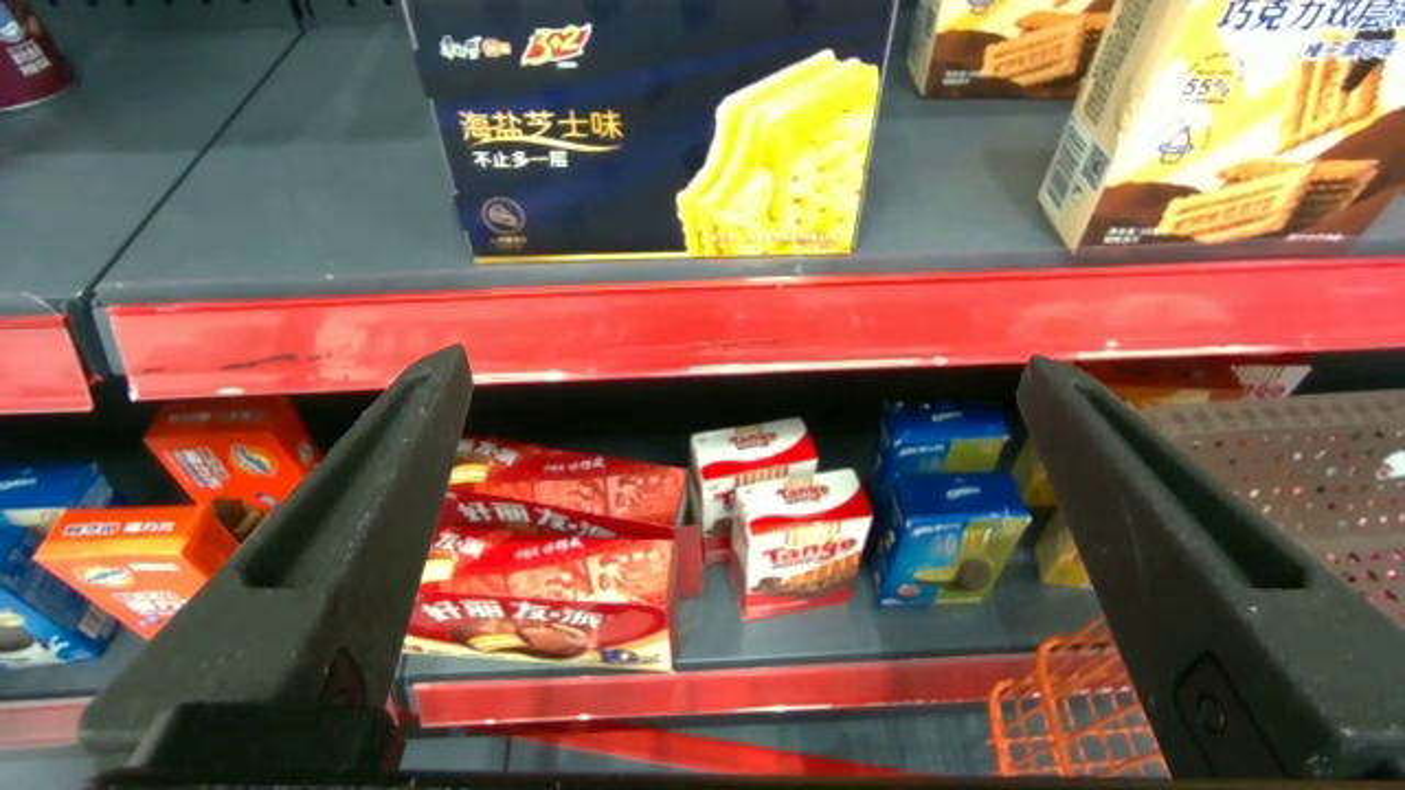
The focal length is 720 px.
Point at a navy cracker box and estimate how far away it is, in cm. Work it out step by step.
Position in the image: (655, 121)
Edges: (442, 131), (872, 131)
Apparent size = 872 − 442 = 430 px
Real size ≈ 16.5 cm
Distance from the camera = focal length × real size ÷ apparent size = 720 × 16.5 ÷ 430 = 27.6 cm
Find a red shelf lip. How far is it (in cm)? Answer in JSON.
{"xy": [846, 321], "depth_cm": 33.3}
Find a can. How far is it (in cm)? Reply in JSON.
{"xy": [36, 75], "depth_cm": 41.2}
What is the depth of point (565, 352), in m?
0.321
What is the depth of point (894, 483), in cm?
54.7
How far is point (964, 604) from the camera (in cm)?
58.4
